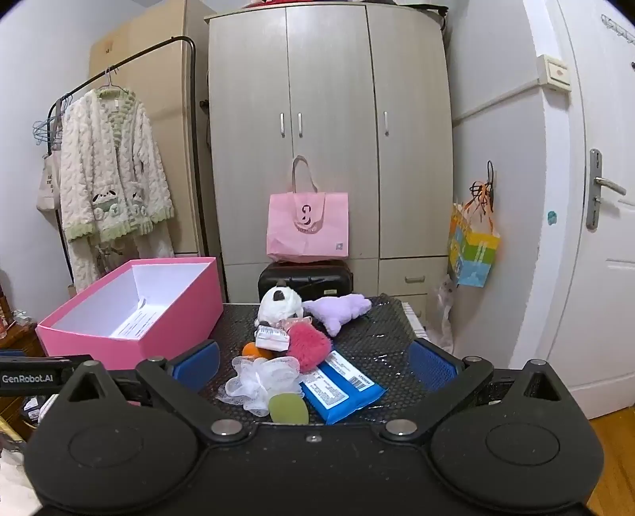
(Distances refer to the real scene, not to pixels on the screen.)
Q1. How distant is the spot at pixel (132, 280) from the spot at pixel (253, 211)?
A1. About 0.754 m.

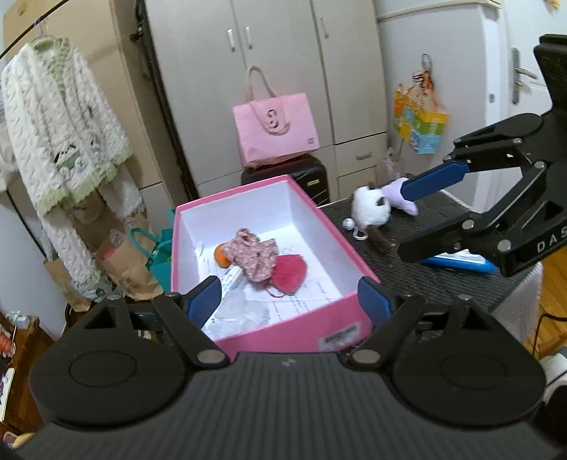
Q2. How distant is the spot at pixel (329, 235) from the spot at pixel (270, 149)?
A2. About 0.778 m.

